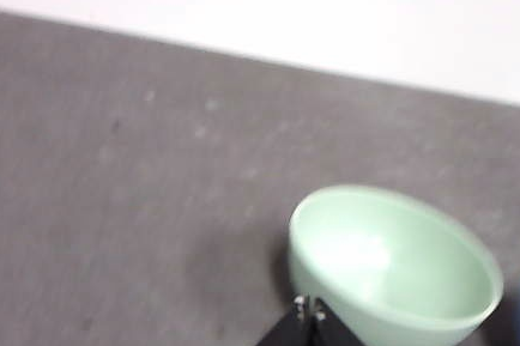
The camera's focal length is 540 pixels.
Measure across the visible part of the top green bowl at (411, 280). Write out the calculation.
Actual span ~ 13.3 cm
Edges: (303, 200), (472, 330)
Span in the image = sqrt((472 - 303)**2 + (330 - 200)**2) = 213 px
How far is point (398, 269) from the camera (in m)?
0.397
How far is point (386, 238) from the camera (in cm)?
40.4
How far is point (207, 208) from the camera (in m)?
0.433
